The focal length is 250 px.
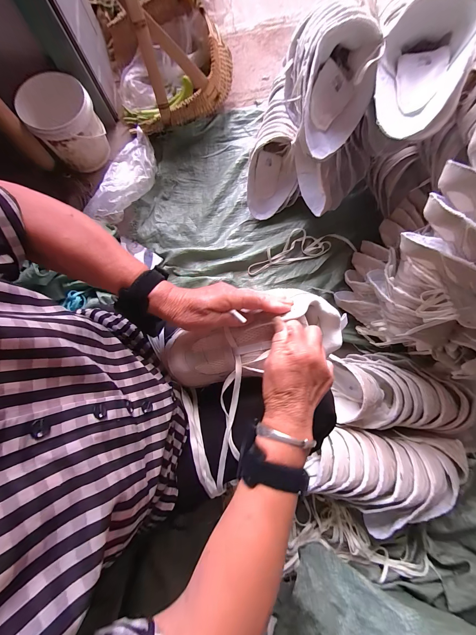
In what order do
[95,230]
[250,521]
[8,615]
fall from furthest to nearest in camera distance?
[95,230] → [250,521] → [8,615]

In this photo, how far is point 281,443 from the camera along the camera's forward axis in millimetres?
251

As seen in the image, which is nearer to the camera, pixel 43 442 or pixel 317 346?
pixel 43 442

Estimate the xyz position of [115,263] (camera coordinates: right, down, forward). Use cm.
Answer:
(-14.0, -6.2, 28.3)

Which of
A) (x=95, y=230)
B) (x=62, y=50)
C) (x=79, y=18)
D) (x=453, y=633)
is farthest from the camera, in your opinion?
(x=79, y=18)

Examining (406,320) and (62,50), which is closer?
(406,320)

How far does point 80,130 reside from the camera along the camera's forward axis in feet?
2.346

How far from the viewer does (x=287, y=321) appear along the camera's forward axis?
309mm

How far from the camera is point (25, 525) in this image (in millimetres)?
151

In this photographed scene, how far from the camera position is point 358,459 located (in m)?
0.565

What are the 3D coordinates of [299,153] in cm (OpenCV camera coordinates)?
(17.7, -47.4, 71.1)

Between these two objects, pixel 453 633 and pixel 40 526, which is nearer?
pixel 40 526

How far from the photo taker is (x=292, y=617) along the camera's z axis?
0.473 m

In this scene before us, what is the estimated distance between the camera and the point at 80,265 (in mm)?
273

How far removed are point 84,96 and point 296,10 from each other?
95.8 cm

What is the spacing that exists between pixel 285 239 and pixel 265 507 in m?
0.712

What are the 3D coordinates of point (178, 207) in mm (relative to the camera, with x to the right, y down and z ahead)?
(-203, -374, 837)

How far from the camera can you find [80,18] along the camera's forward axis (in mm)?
740

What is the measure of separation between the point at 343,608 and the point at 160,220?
1.039 metres

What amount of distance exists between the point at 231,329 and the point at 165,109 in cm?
75.7

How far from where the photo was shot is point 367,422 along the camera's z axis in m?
0.613

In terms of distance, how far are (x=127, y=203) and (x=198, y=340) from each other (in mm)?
654

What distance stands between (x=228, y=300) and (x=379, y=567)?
0.810m
